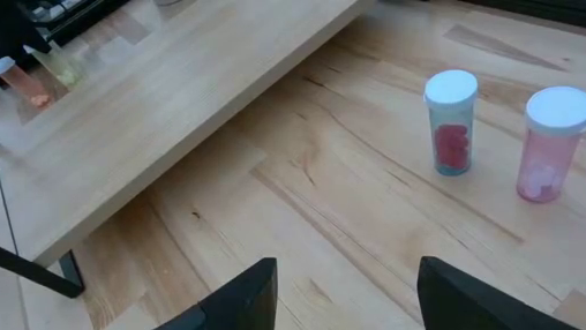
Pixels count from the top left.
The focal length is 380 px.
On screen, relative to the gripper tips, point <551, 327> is lower.
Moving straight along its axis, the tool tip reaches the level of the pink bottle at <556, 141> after 77 mm.
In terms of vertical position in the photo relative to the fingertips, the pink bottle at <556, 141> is further up.
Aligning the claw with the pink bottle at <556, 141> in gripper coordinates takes 101 mm right and 24 mm up.
